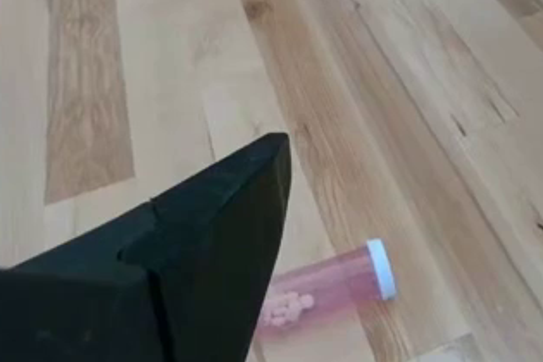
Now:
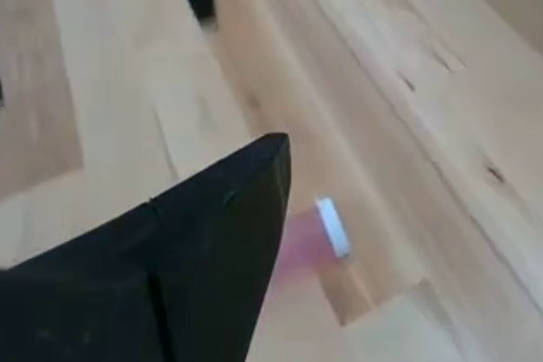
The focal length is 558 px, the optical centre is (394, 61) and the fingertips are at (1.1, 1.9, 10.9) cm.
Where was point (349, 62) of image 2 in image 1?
[402, 100]
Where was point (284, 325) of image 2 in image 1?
out of view
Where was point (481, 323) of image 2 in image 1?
out of view
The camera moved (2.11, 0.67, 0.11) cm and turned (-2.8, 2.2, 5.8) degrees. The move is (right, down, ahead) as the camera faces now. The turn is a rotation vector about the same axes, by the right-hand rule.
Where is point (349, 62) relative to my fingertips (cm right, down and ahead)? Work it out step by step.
In image 1: (402, 100)
Lens distortion: small
Without the rotation = (402, 100) rotated by (2.8, -2.2, -5.8) degrees = (383, 73)
Disparity in x = 383 − 349 = 34 px
Pixels from centre = 383 − 394 = -11 px
Depth = (focal length × move right − pixels from centre × move ahead) ÷ disparity = (558 × 2.11 − (-11) × 0.11) ÷ 34 = (1177.38 − (-1.21)) ÷ 34 = 1178.59 ÷ 34 = 34.7 cm
Right of the camera = (x − centre x) × depth ÷ focal length = (349 − 394) × 34.7 ÷ 558 = -2.8 cm
Down from the camera = (y − centre y) × depth ÷ focal length = (62 − 61) × 34.7 ÷ 558 = 0.1 cm
From the fingertips = (right, down, depth) − fingertips = (-2.8, 0.1, 34.7) − (1.1, 1.9, 10.9) = (-3.9, -1.8, 23.8) cm
Would the fingertips close on that exact spot? no
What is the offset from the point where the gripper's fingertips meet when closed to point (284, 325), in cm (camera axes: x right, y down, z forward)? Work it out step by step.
In image 1: out of view, so can't triangulate
Depth by eye ≈ 24.1 cm
Right of the camera = (x − centre x) × depth ÷ focal length = (284 − 394) × 24.1 ÷ 558 = -4.8 cm
Down from the camera = (y − centre y) × depth ÷ focal length = (325 − 61) × 24.1 ÷ 558 = 11.4 cm
From the fingertips = (right, down, depth) − fingertips = (-4.8, 11.4, 24.1) − (1.1, 1.9, 10.9) = (-5.9, 9.5, 13.2) cm
Would the fingertips close on that exact spot? no
